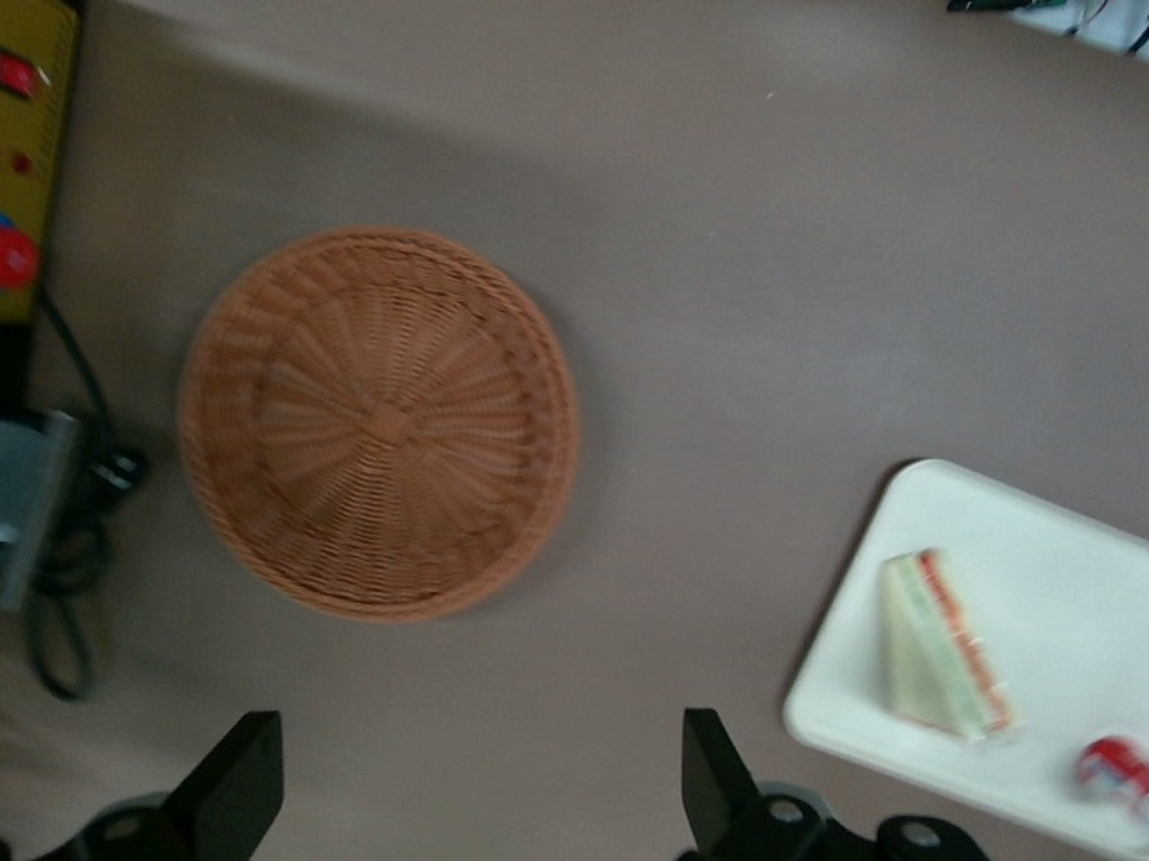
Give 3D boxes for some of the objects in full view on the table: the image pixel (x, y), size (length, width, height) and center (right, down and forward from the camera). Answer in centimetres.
1. brown wicker basket: [381, 424]; [28.4, 28.4, 5.4]; [-14.5, -0.2, 53.8] cm

